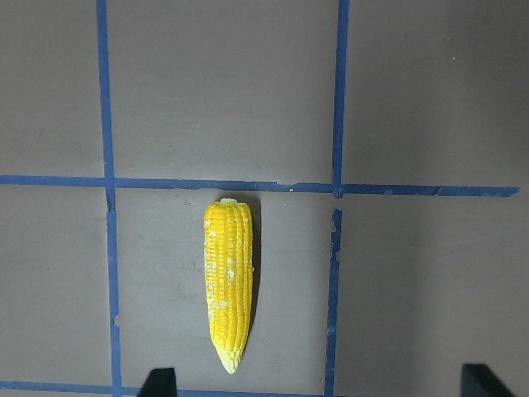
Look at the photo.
<question>Compute the lateral displacement of the corn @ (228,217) from the center of the fingertips. [cm] Round it. Write numbers in words.</question>
<answer>left six centimetres</answer>
<question>Looking down the gripper's axis, how far ahead of the tips is the corn (cm)? Round it. Write numbers in words.</question>
<answer>twenty-eight centimetres</answer>
<question>How far should the fingers shift up or down, in the wrist frame, to be in line with the corn (cm)? Round it. Write numbers in words.</question>
<answer>up two centimetres</answer>
